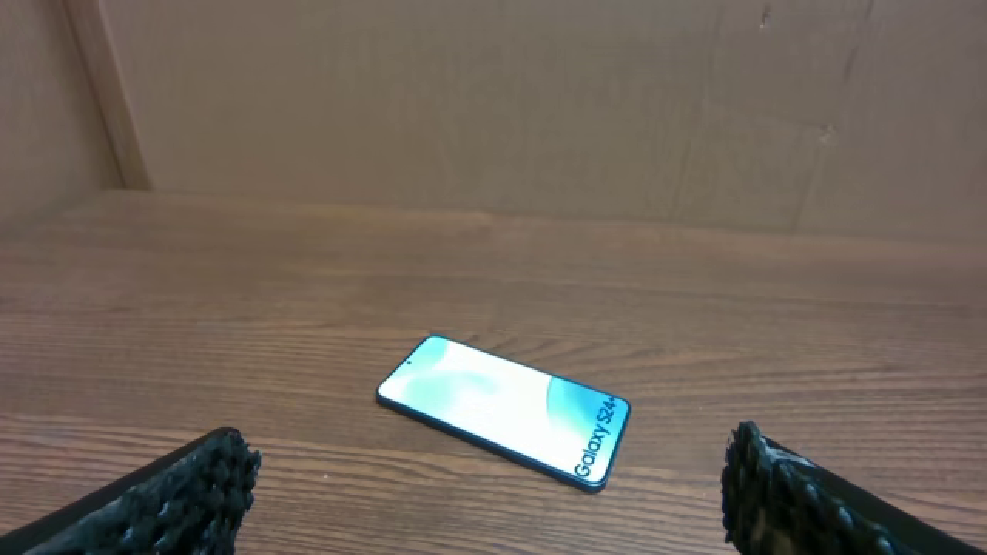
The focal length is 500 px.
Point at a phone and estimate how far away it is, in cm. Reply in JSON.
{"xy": [546, 421], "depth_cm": 31.3}
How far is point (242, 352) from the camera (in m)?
0.377
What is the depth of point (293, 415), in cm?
32.4
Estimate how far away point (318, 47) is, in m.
0.538
